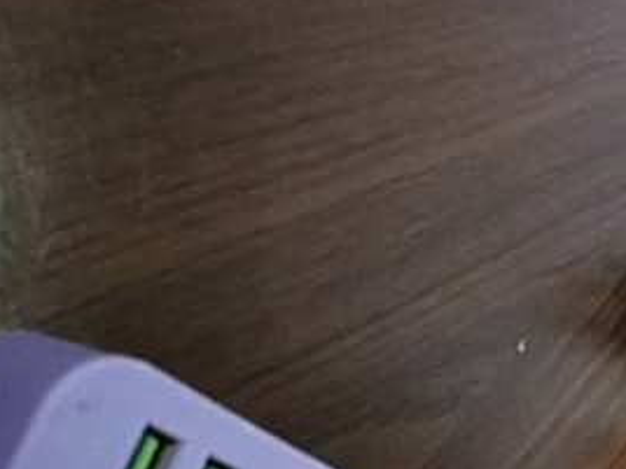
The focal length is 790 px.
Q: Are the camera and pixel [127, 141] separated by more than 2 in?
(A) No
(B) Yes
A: B
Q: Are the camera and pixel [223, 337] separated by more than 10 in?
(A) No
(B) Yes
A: A
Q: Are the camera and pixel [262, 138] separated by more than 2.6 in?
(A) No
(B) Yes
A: B
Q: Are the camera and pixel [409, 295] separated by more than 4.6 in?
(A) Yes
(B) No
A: A
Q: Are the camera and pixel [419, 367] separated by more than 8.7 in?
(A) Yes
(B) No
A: B
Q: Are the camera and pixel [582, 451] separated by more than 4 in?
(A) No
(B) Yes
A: B
